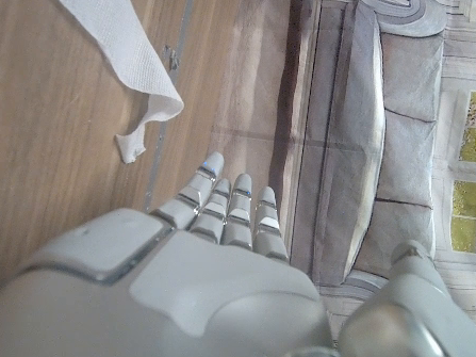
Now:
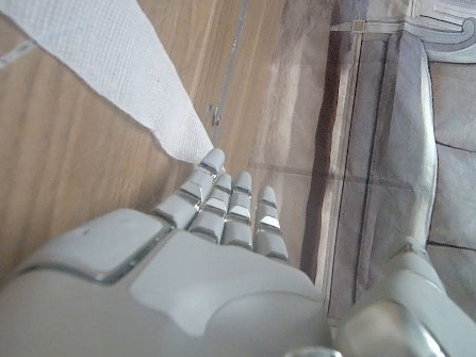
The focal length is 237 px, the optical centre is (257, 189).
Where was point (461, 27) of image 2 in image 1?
[409, 1]
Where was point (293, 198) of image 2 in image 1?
[256, 162]
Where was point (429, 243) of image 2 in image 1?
[377, 199]
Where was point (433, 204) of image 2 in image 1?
[381, 164]
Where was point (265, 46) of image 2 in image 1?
[226, 3]
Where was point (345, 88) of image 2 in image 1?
[305, 55]
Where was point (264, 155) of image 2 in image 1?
[227, 119]
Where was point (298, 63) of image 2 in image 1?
[261, 27]
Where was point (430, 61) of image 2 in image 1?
[382, 32]
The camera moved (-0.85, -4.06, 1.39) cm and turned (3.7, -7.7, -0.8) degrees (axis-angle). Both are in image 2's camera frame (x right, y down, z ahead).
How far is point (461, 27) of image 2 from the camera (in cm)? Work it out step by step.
Match in image 1: (409, 1)
Lens distortion: small, but non-square pixels can throw off triangulation
Depth: about 50.4 cm
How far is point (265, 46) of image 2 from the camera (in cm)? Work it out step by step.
Match in image 1: (226, 3)
Lens distortion: small, but non-square pixels can throw off triangulation
Depth: about 45.9 cm
